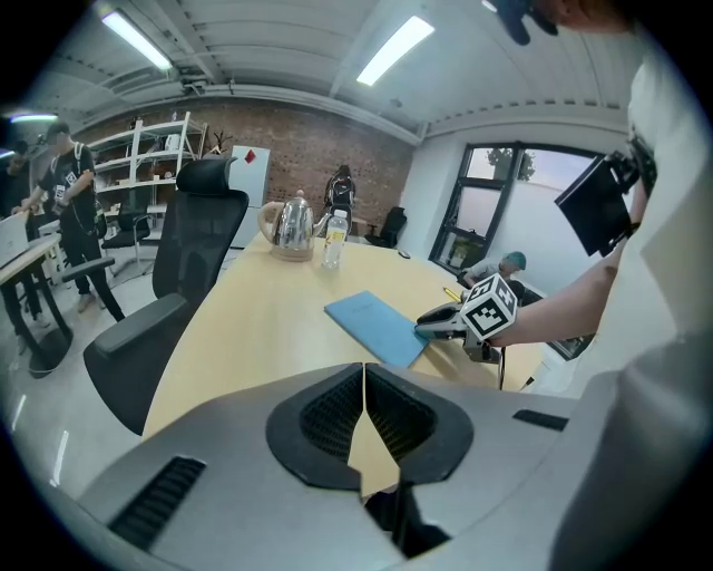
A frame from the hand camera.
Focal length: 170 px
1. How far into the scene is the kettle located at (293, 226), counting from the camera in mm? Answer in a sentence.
Relative to the camera, the kettle located at (293, 226) sits at a depth of 532 mm.
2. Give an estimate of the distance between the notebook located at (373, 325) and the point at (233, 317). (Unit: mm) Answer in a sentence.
Taking depth into account, the notebook located at (373, 325) and the point at (233, 317) are 283 mm apart.
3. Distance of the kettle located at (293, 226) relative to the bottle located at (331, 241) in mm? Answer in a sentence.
The distance separating the bottle located at (331, 241) and the kettle located at (293, 226) is roughly 141 mm.
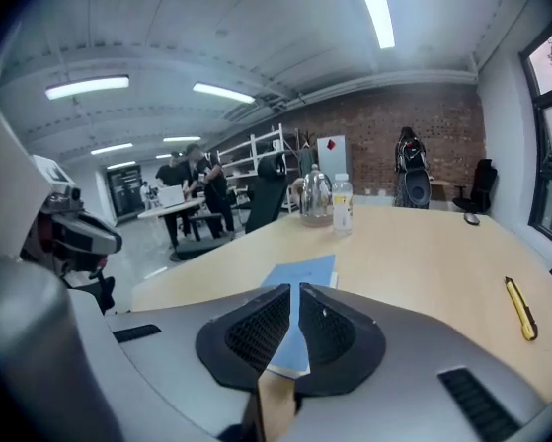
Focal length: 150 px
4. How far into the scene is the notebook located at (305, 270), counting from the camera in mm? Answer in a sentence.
Relative to the camera, the notebook located at (305, 270) sits at a depth of 307 mm.
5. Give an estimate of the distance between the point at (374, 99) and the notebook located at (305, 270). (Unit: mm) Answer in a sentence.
Taking depth into account, the point at (374, 99) and the notebook located at (305, 270) are 3269 mm apart.
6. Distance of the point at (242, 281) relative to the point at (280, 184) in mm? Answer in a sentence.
The distance separating the point at (280, 184) and the point at (242, 281) is roughly 556 mm.
